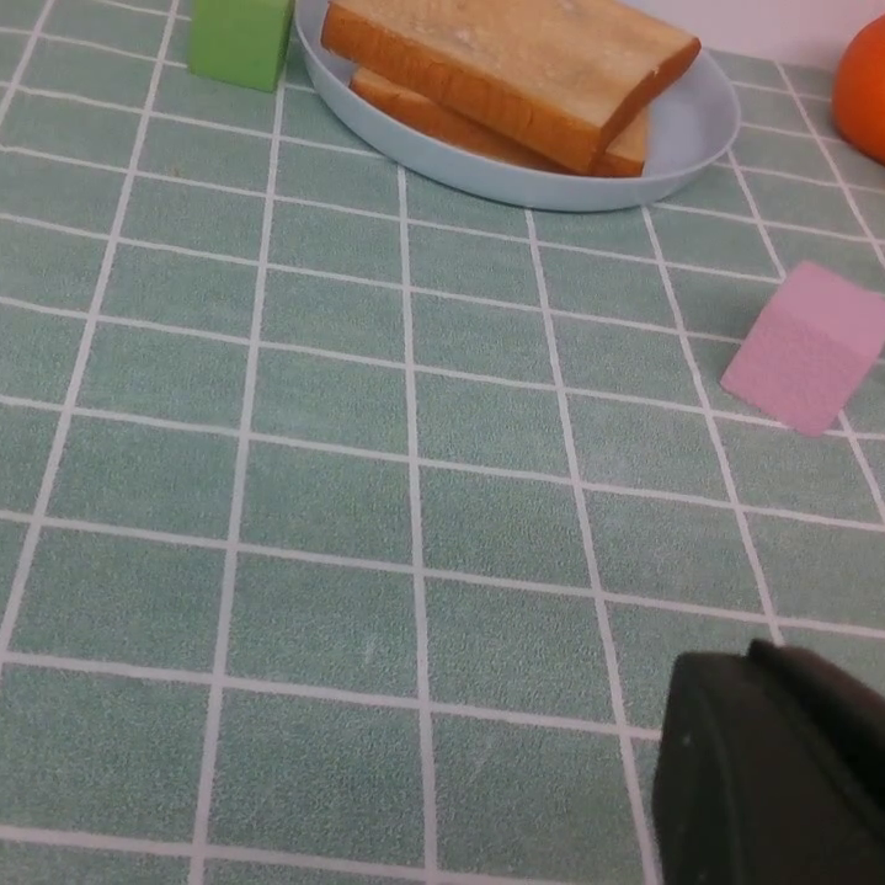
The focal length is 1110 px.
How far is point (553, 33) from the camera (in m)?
0.437
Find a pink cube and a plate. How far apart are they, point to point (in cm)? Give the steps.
Pink cube: pixel (814, 345), depth ≈ 33.9 cm
Plate: pixel (698, 105), depth ≈ 48.0 cm
Offset in the image plane ≈ 11.8 cm
Depth offset = 48.0 - 33.9 = 14.1 cm
Total distance = sqrt(offset in the image plane^2 + depth offset^2) = sqrt(11.8^2 + 14.1^2) = 18.4 cm
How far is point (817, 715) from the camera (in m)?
0.101
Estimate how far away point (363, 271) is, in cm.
37.2
